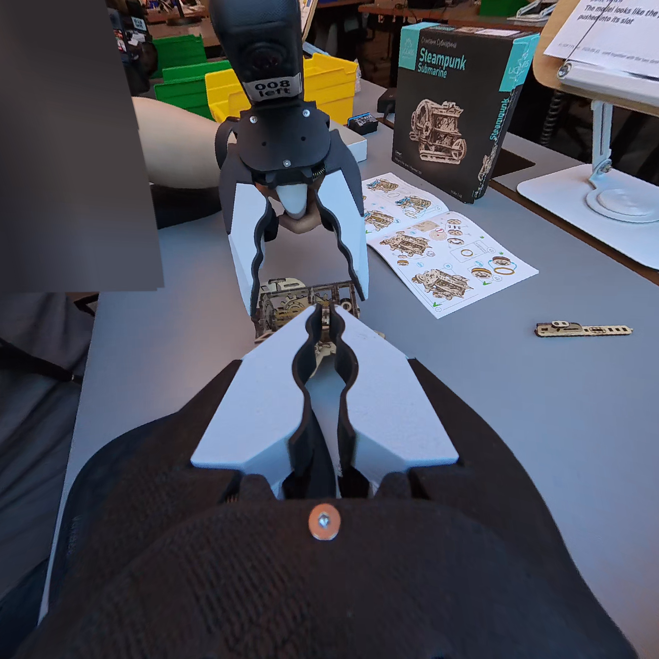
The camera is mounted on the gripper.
Which sits further from the lens, the spot at pixel (x=529, y=93) or the spot at pixel (x=358, y=506)?
That would be the spot at pixel (x=529, y=93).
Which sits further from the lens, the spot at pixel (x=172, y=0) or the spot at pixel (x=235, y=569)?
That would be the spot at pixel (x=172, y=0).
Which sits further from the lens, the spot at pixel (x=453, y=78) or the spot at pixel (x=159, y=400)?
That would be the spot at pixel (x=453, y=78).
Depth to the spot at pixel (x=529, y=380), please.
23.9 cm from the camera.
